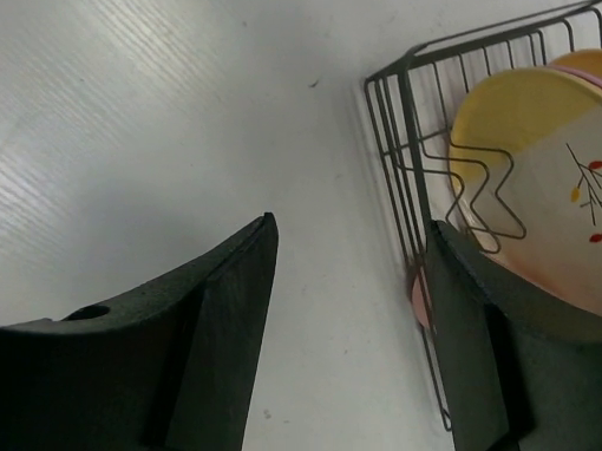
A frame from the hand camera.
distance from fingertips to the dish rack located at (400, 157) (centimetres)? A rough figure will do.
It measures 27 centimetres.
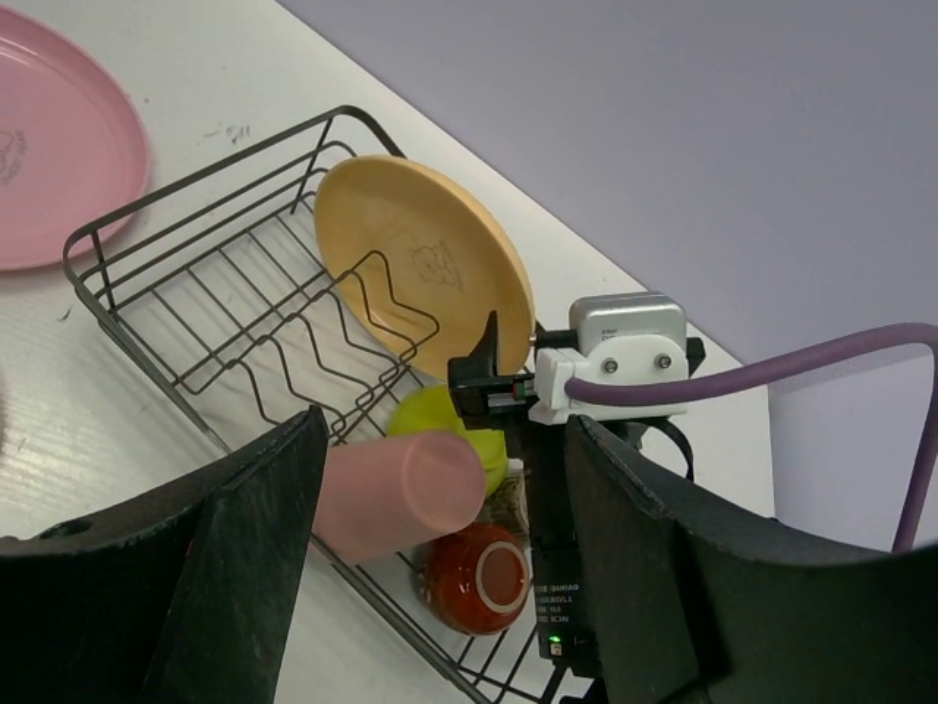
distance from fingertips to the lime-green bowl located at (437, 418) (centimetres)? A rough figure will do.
It measures 30 centimetres.
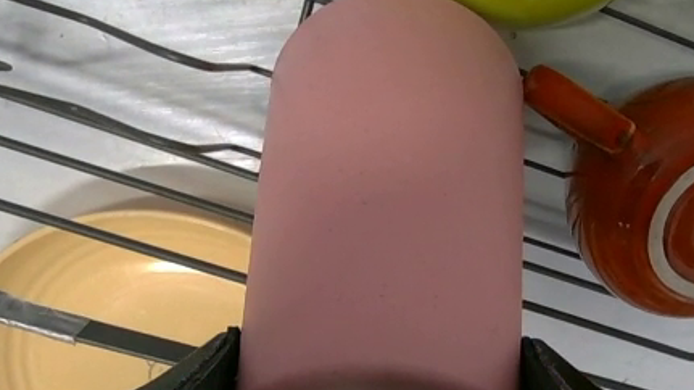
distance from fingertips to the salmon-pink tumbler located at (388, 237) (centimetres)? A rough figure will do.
It measures 4 centimetres.
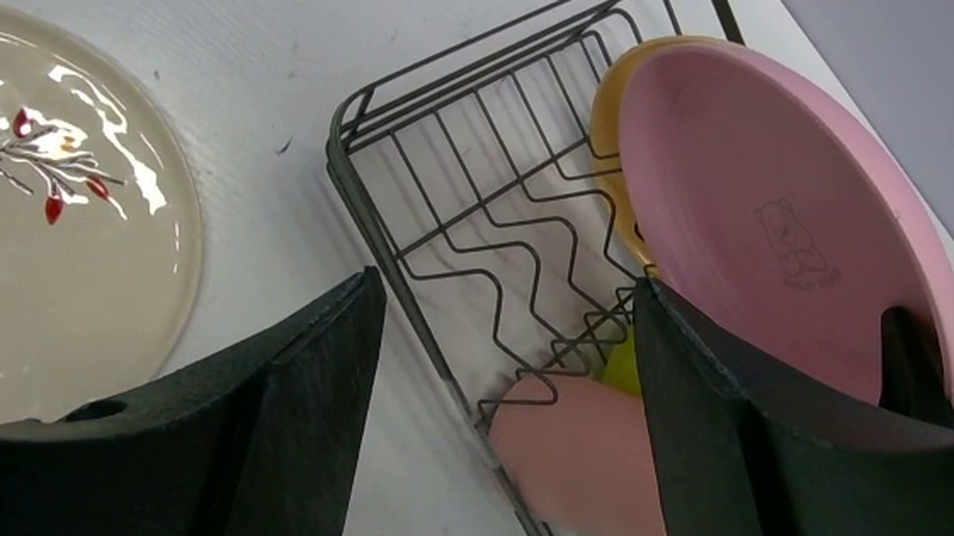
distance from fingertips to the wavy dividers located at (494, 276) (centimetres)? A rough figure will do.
It measures 27 centimetres.
